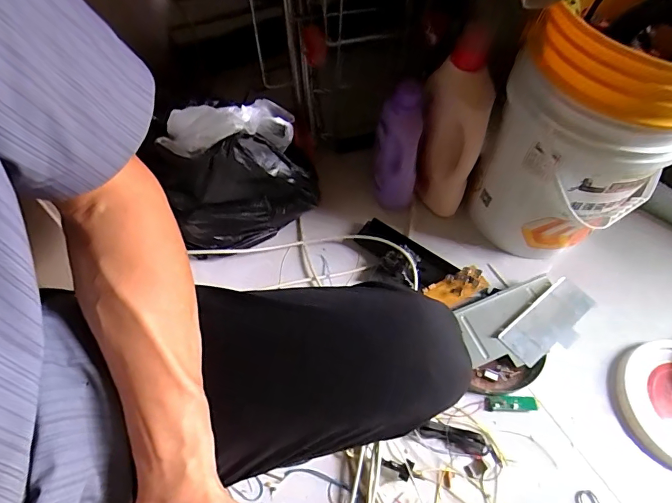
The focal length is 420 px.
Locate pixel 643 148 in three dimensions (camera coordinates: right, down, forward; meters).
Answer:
(0.436, -0.146, 0.599)

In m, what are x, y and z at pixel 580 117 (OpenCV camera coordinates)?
(0.338, -0.187, 0.585)

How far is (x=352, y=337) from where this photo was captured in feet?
1.174

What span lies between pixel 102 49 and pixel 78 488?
0.952 ft

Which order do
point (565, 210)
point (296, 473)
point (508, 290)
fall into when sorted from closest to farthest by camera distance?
1. point (296, 473)
2. point (565, 210)
3. point (508, 290)

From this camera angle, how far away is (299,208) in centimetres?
84.7

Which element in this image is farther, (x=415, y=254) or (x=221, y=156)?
(x=415, y=254)

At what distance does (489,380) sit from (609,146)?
0.423m

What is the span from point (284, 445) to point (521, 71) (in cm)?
62.4

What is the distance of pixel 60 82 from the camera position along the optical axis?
225 millimetres

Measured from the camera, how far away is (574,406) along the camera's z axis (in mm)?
725

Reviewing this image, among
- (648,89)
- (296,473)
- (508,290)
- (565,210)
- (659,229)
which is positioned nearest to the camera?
(648,89)

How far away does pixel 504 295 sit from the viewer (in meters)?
0.812

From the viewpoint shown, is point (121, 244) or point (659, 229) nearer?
point (121, 244)

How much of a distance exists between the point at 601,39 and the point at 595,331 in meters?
0.513

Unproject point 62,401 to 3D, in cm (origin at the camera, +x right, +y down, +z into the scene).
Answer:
(-19.6, 10.8, 30.3)

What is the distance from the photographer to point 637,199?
2.433 ft

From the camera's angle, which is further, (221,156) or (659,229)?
(659,229)

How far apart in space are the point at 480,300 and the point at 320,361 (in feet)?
1.740

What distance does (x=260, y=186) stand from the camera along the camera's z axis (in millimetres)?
768

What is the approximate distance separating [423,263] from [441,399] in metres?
0.529

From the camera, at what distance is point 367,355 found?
0.356m

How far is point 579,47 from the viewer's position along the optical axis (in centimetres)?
51.7
